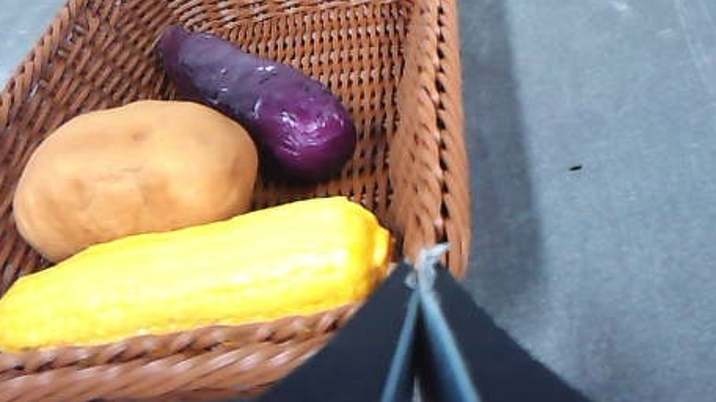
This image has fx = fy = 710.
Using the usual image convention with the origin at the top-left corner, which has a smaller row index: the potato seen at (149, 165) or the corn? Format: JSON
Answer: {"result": "the potato"}
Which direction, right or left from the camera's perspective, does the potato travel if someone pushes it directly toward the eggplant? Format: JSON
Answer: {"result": "right"}
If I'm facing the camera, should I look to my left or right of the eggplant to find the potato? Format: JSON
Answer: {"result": "right"}
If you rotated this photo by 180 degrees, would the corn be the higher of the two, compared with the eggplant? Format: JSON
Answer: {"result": "yes"}
